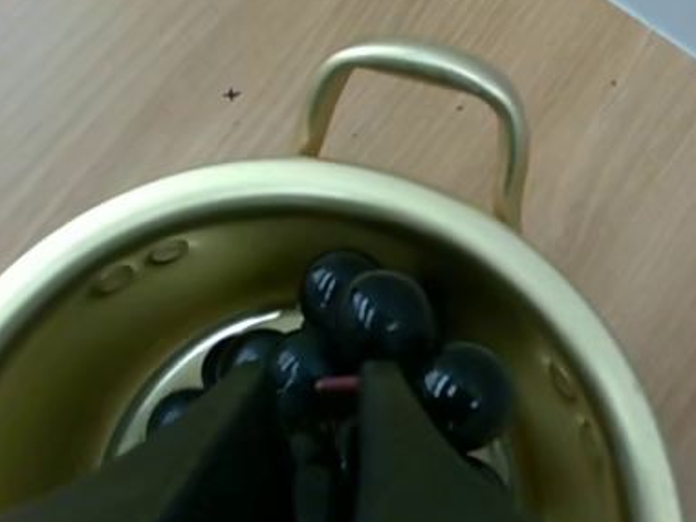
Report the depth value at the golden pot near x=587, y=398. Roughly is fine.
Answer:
From the look of it, the golden pot near x=587, y=398 is 6 inches from the camera.
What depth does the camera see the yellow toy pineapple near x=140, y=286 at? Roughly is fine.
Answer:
I can't see the yellow toy pineapple here.
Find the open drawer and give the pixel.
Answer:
I'd need a view that shows the open drawer, and this one doesn't.
